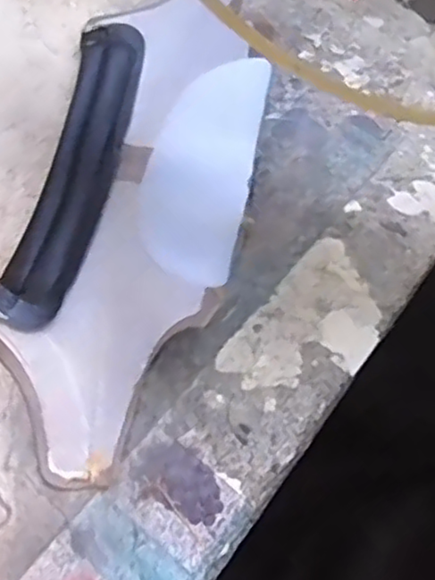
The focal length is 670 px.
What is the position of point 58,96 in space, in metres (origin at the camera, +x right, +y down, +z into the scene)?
(-0.112, -0.137, 0.462)

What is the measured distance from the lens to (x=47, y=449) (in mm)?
364

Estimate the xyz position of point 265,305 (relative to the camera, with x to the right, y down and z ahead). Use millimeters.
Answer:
(29, 8, 391)

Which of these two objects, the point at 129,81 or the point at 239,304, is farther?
the point at 129,81

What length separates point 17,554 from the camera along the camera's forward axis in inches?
13.46

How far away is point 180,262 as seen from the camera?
0.38 m

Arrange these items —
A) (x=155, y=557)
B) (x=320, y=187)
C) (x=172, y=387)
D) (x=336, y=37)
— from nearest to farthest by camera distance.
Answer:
(x=155, y=557), (x=172, y=387), (x=320, y=187), (x=336, y=37)

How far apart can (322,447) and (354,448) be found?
25 mm

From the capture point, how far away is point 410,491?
0.51 meters

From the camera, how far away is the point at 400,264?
1.302ft

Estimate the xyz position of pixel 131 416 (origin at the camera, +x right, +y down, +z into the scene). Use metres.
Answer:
(-0.046, 0.067, 0.366)

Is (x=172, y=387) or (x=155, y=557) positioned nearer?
(x=155, y=557)

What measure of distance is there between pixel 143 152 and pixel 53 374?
0.504 feet

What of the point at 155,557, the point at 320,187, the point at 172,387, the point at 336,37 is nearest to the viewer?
the point at 155,557

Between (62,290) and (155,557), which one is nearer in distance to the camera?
(155,557)

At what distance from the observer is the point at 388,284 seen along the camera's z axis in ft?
1.29

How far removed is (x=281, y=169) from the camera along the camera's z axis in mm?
428

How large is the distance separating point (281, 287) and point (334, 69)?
0.590 feet

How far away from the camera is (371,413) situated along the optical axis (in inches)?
21.11

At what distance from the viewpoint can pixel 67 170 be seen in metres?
0.42

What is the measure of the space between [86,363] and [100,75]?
206 mm

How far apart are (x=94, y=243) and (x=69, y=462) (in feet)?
0.41
